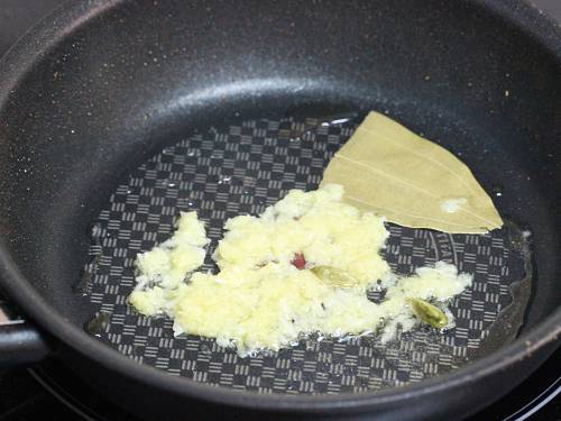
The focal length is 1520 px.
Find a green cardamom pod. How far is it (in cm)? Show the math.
Position in the image: (428, 313)
Endpoints: (407, 299), (445, 325)
Size in pixels = √((445 − 407)² + (325 − 299)²) = 46 px
Real size ≈ 1.6 cm
Distance = focal length × real size / size in pixels = 1520 × 1.6 / 46 = 52.9 cm
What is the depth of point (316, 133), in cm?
60.3
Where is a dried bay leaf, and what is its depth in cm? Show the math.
Position in the image: (410, 181)
Endpoints: (340, 149), (502, 223)
Size in pixels = √((502 − 340)² + (223 − 149)²) = 178 px
Real size ≈ 6.8 cm
Distance = focal length × real size / size in pixels = 1520 × 6.8 / 178 = 58.1 cm
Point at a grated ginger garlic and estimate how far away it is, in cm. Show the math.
Position in the image: (284, 275)
Endpoints: (139, 282), (469, 275)
Size in pixels = √((469 − 139)² + (282 − 275)²) = 330 px
Real size ≈ 11.8 cm
Distance = focal length × real size / size in pixels = 1520 × 11.8 / 330 = 54.4 cm
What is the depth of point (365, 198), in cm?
57.2
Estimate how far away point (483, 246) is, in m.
0.561
